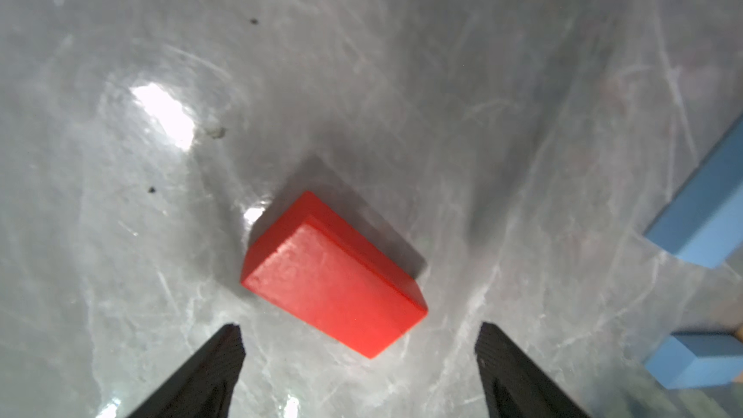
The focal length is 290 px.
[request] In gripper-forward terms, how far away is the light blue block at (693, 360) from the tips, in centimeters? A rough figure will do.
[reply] 4 cm
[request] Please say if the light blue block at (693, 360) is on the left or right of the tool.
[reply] Right
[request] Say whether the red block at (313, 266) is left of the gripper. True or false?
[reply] True
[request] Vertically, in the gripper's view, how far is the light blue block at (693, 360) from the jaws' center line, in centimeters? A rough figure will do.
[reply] Down by 8 cm
